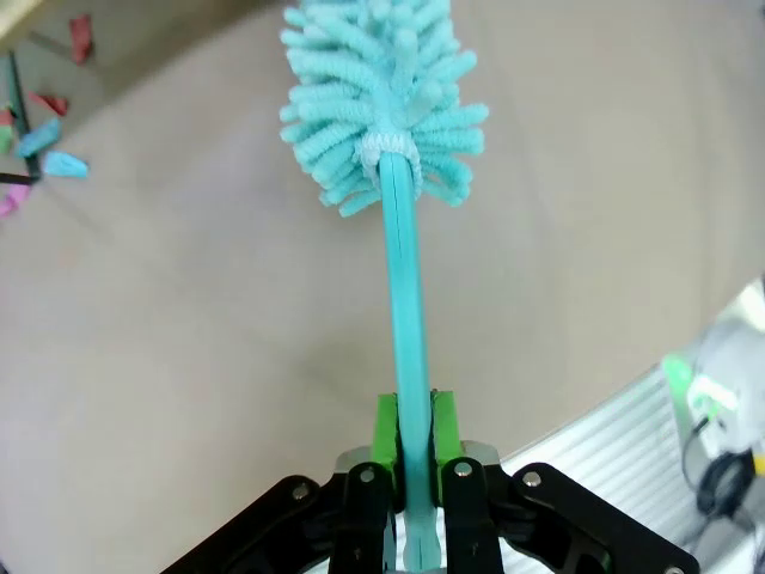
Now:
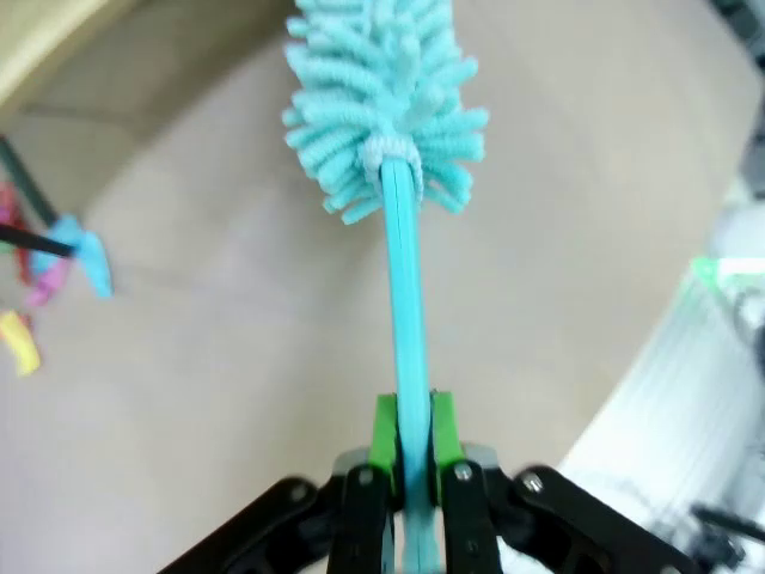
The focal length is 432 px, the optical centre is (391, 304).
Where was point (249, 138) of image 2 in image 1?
[200, 110]
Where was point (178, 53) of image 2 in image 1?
[173, 8]
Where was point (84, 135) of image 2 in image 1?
[78, 69]
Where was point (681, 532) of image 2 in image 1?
out of view
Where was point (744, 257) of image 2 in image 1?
[725, 383]
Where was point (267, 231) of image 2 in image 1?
[186, 203]
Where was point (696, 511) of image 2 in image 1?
out of view
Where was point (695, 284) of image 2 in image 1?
[663, 384]
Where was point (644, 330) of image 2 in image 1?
[538, 423]
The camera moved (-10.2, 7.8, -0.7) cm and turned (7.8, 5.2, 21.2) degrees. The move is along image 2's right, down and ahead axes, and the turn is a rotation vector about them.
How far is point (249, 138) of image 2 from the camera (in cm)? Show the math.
In image 1: (200, 110)
Lens distortion: too large to triangulate
Depth by eye ≈ 28.5 cm
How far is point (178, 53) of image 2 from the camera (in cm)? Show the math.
In image 1: (173, 8)
Lens distortion: too large to triangulate
Depth by eye ≈ 27.4 cm
